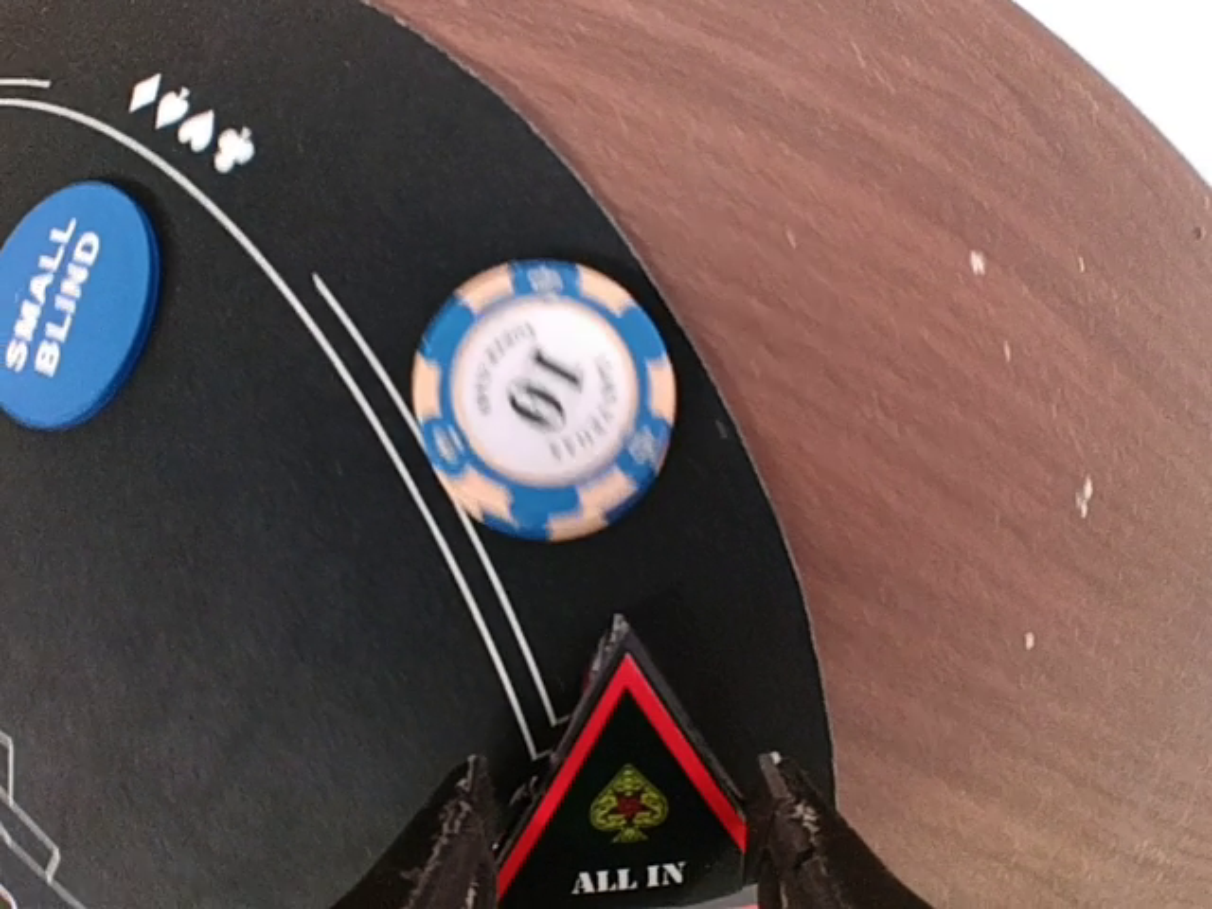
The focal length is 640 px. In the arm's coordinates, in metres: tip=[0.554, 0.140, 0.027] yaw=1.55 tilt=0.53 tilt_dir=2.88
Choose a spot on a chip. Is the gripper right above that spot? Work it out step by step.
Chip: pixel (544, 389)
Going straight down, the gripper lands at: (625, 794)
Offset right in the image ≈ -0.011 m
Offset up in the image ≈ 0.064 m
Image right, in the arm's axes = (cos(yaw), sin(yaw)) = (cos(1.55), sin(1.55)) = (0.021, 1.000)
Image up, in the arm's axes = (-sin(yaw), cos(yaw)) = (-1.000, 0.021)
Move = offset right × image right + offset up × image up = -0.011 × (0.021, 1.000) + 0.064 × (-1.000, 0.021) = (-0.064, -0.010) m
Target = tip + move = (0.554, 0.140) + (-0.064, -0.010) = (0.490, 0.130) m
Length of the move = √((-0.064)² + (-0.010)²) = 0.065 m
Lined up (within 0.02 m)? 0.065 ≥ 0.02, so no
